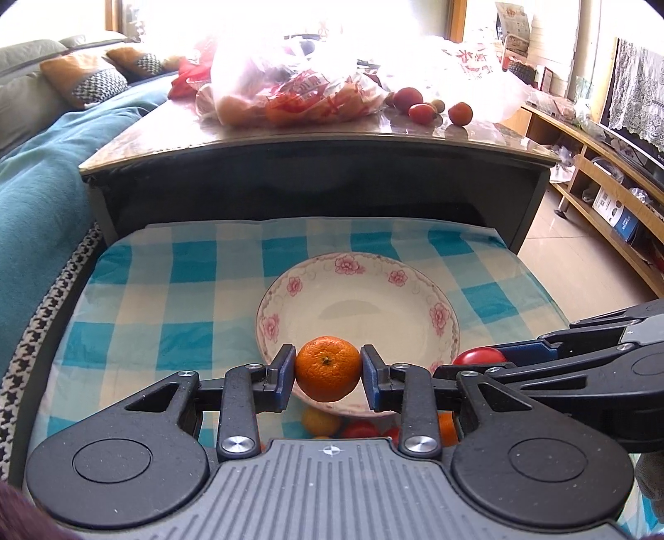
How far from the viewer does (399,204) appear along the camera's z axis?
38.8 cm

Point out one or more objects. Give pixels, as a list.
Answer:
- teal sofa (33, 186)

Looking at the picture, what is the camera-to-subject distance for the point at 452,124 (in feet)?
1.243

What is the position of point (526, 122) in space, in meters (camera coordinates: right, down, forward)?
(1.011, -0.828, 1.221)

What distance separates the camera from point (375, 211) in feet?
1.276

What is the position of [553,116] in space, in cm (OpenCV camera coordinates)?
(109.4, -81.4, 107.2)

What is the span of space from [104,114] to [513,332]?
32.69 inches

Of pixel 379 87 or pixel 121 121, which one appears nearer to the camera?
pixel 379 87

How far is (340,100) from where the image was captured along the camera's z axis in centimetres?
30.3

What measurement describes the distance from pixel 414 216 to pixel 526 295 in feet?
0.604

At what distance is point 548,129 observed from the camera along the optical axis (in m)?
1.176

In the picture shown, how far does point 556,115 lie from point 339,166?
1472mm

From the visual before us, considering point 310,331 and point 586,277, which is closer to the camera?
point 310,331

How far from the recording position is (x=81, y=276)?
0.970 feet

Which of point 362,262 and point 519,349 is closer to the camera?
point 519,349

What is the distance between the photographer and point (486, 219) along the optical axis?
0.435 m

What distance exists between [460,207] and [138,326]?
1.428ft

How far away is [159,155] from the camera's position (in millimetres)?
260
